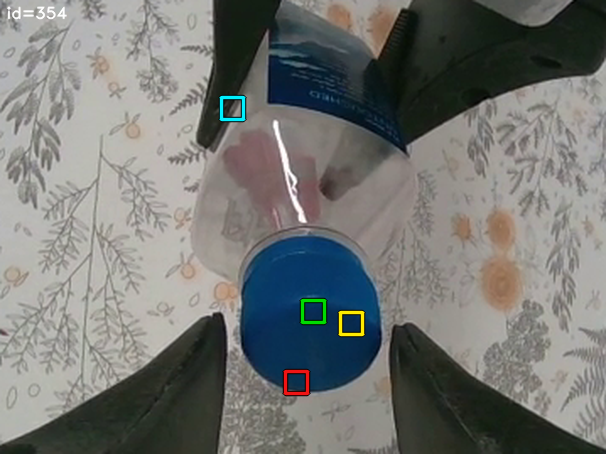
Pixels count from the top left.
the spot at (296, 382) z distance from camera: 14.4 cm.
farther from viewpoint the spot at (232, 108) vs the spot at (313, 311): The spot at (232, 108).
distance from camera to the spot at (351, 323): 13.7 cm.
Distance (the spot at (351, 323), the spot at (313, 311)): 0.9 cm.
